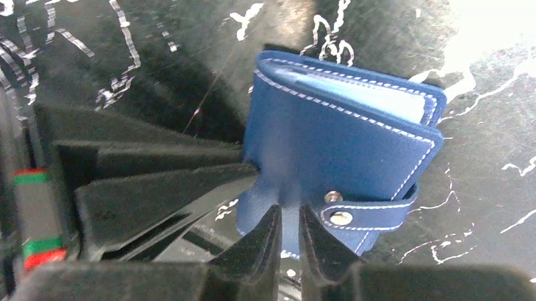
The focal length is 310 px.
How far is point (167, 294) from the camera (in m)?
0.038
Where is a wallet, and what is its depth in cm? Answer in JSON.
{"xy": [344, 138], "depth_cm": 12.4}
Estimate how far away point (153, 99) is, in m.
0.150
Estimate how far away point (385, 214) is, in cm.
14.1
